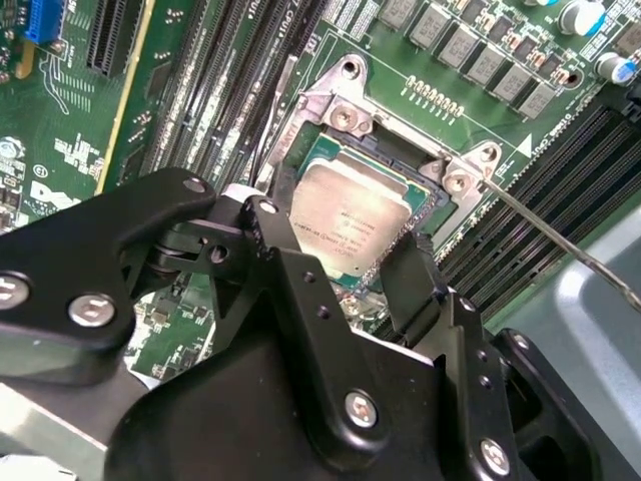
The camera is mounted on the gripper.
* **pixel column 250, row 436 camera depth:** 0.058 m
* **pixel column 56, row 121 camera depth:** 0.136 m
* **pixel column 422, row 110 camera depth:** 0.129 m
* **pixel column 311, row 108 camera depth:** 0.129 m
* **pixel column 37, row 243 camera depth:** 0.066 m
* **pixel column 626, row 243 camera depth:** 0.150 m
